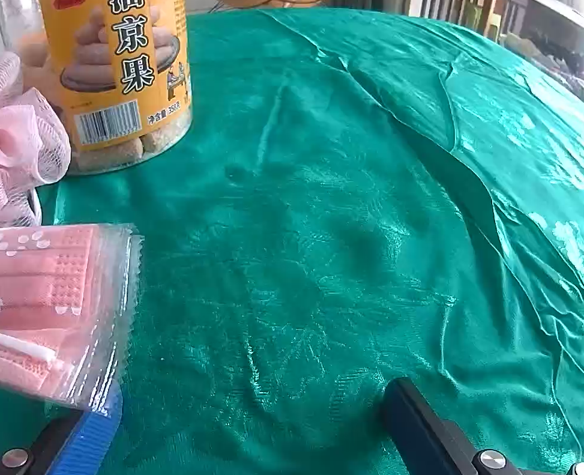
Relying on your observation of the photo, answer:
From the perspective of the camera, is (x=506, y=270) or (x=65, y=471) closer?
(x=65, y=471)

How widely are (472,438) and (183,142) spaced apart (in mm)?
202

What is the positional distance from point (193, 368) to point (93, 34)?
0.15 metres

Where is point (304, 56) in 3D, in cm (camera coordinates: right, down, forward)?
(1.6, -17.3, 32.4)

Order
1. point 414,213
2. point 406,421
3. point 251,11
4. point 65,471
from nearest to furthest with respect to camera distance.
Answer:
point 65,471
point 406,421
point 414,213
point 251,11

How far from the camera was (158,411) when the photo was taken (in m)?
0.10

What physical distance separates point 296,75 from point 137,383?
0.851 feet

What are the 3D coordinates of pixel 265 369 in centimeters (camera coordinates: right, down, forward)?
(-0.8, 4.3, 11.5)

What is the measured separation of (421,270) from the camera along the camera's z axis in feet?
0.49

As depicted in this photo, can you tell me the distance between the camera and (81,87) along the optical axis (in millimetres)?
145

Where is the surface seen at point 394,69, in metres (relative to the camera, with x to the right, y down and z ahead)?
(0.101, -0.162, 0.323)

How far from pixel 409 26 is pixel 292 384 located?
566 millimetres

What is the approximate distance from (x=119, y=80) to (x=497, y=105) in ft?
1.06

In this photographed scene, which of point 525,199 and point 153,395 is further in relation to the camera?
point 525,199

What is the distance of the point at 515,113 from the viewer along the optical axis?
30.2cm

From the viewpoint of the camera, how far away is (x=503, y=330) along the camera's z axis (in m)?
0.13

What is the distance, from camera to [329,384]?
0.11 metres

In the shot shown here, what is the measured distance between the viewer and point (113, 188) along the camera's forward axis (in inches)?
6.82

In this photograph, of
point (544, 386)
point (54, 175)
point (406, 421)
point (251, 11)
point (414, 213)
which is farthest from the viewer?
point (251, 11)

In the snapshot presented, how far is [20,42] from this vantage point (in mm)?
131

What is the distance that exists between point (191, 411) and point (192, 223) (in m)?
0.08

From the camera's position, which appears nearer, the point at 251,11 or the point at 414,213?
the point at 414,213

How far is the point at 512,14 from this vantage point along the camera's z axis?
74.60 inches
